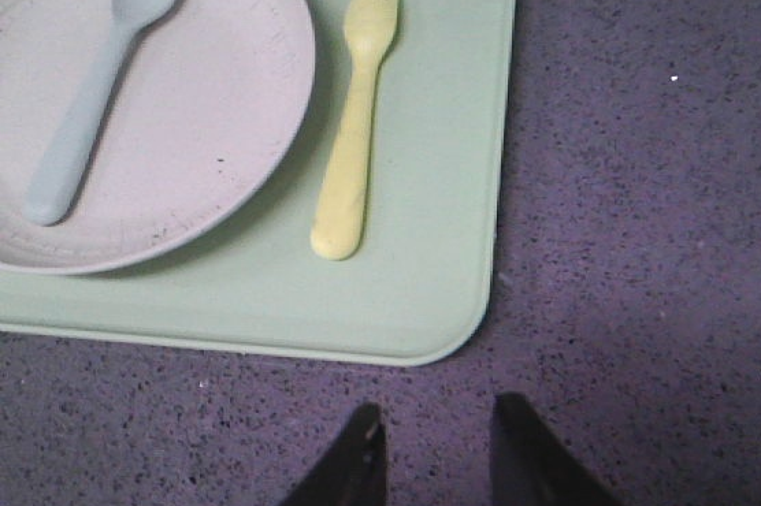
Own-frame vertical end effector shift toward the plate near column 205, row 118: up
gripper advance to level with the fork: 26.3 cm
the tray near column 244, row 289 sideways correction: left by 8.8 cm
offset from gripper axis to the fork: left by 3.5 cm, then up by 7.1 cm
lateral gap from the gripper to the plate near column 205, row 118: left by 11.4 cm
the plate near column 205, row 118 approach depth from the jaw tips: 23.1 cm
